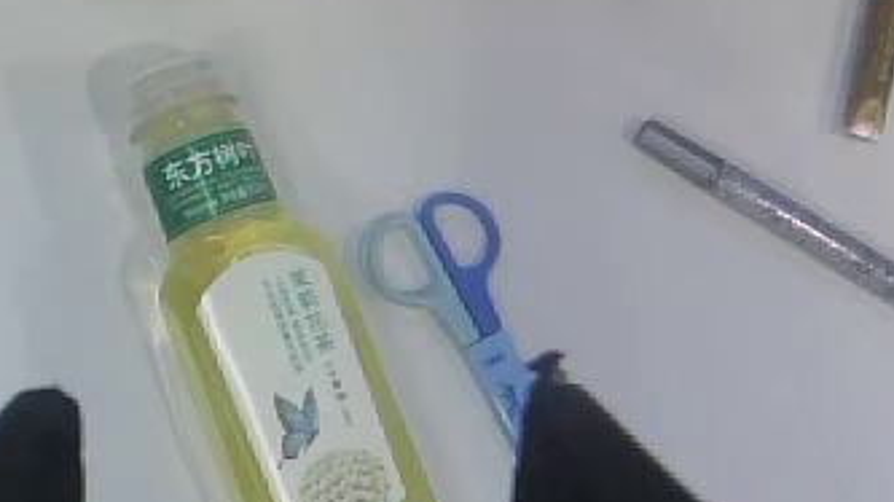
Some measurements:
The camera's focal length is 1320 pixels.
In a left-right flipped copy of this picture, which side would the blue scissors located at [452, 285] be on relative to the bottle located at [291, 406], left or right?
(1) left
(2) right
(1)
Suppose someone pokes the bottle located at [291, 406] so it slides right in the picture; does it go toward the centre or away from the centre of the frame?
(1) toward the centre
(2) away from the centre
(1)
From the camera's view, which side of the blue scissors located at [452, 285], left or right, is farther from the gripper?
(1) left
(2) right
(2)
